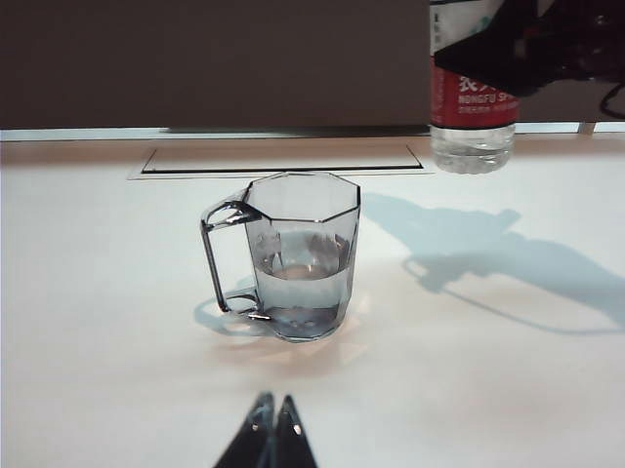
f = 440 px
axial distance tip to the mug at [304, 254] ... 17.3 cm.
